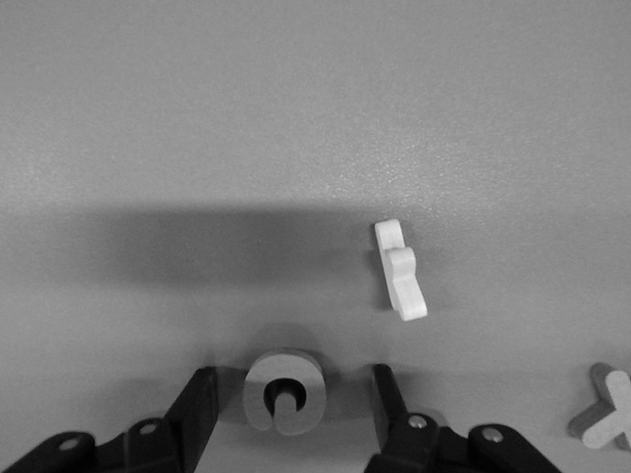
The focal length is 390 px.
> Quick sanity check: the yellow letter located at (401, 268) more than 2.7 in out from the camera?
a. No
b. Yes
b. Yes
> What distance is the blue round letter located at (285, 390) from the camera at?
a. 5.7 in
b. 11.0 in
a. 5.7 in
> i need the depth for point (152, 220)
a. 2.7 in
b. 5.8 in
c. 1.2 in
b. 5.8 in
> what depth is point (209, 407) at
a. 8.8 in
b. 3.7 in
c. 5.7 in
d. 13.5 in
c. 5.7 in
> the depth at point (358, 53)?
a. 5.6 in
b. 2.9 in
a. 5.6 in
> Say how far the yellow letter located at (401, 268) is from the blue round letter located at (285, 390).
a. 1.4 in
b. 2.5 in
b. 2.5 in
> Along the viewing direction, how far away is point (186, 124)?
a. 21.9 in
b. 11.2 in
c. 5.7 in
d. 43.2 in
c. 5.7 in
